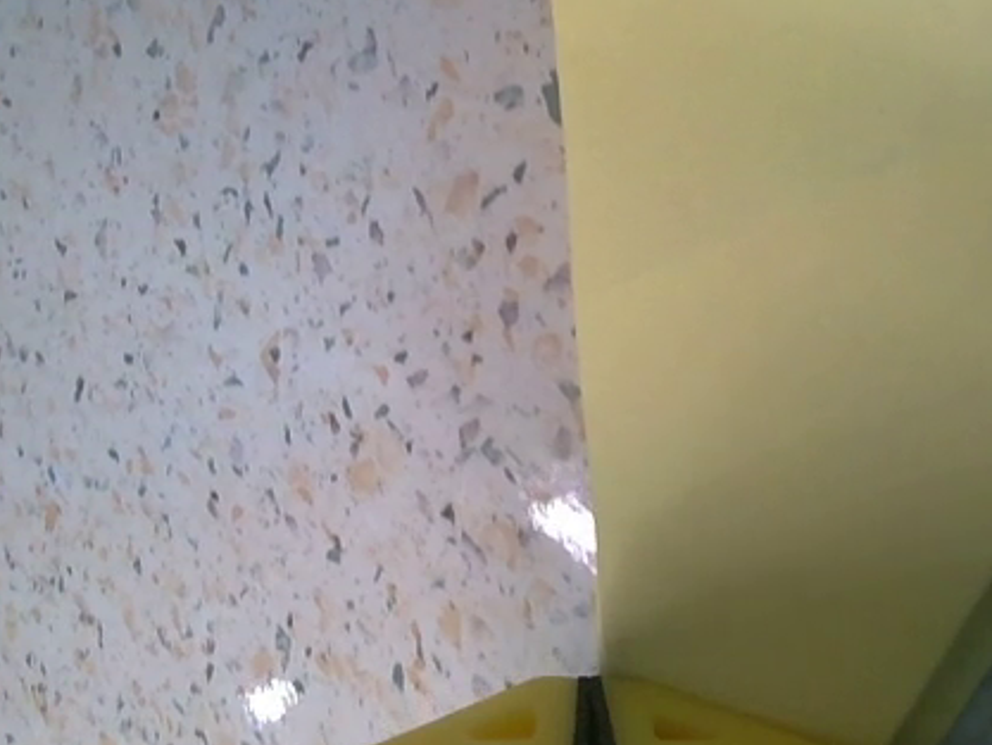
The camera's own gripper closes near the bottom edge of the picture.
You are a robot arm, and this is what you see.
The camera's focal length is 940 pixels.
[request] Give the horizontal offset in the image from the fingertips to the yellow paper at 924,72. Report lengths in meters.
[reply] Estimate: 0.025 m to the right.
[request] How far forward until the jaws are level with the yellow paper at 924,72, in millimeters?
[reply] Something like 6 mm.
